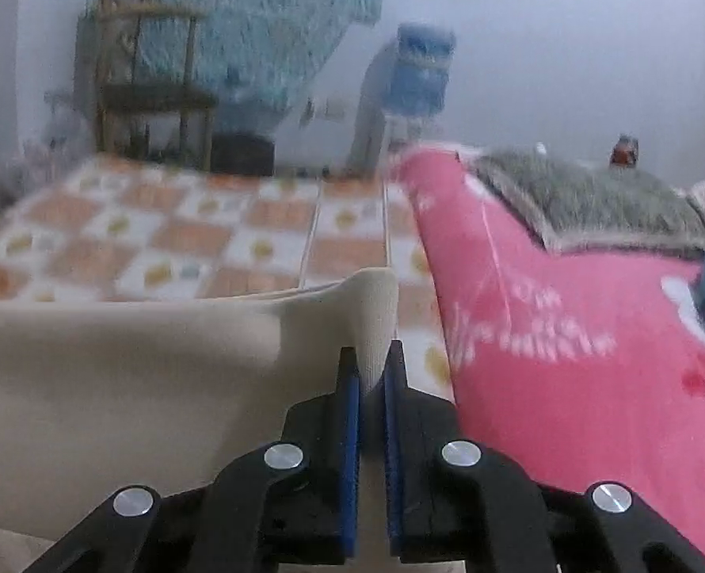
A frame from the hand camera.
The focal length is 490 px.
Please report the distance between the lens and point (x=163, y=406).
5 inches.

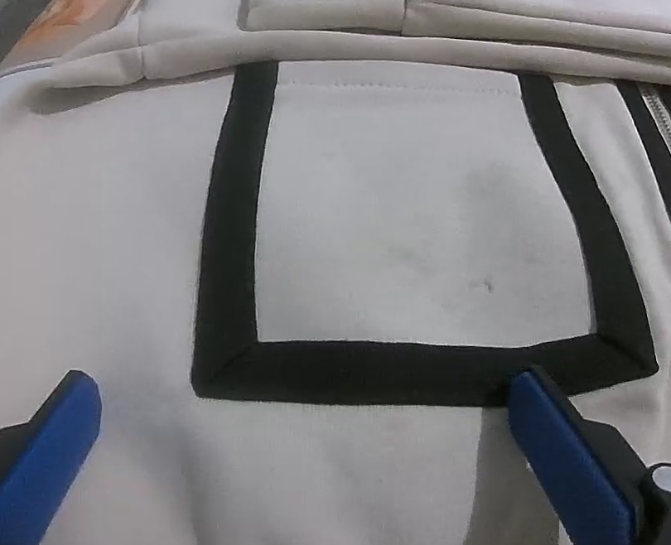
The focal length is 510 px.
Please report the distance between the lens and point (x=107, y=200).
5 inches.

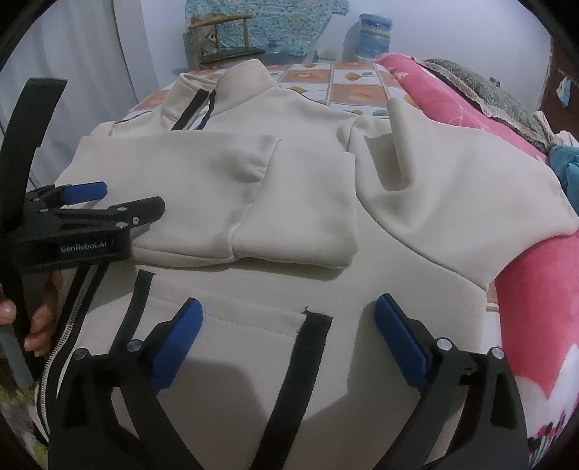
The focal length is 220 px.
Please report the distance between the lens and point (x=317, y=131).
8 inches.

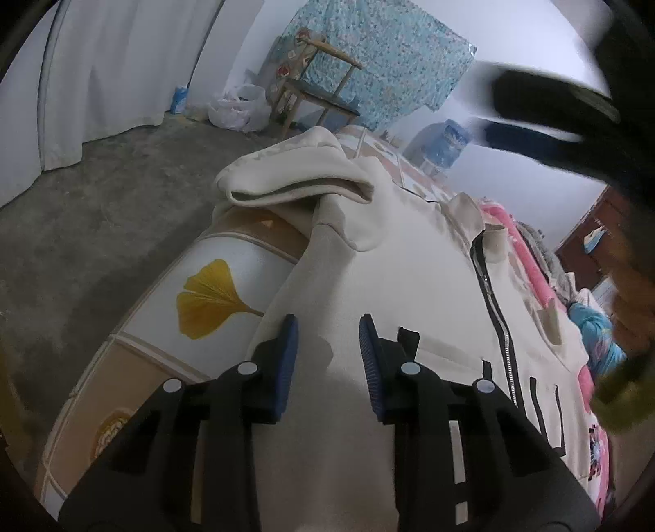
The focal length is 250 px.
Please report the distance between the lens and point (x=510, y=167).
68 inches.

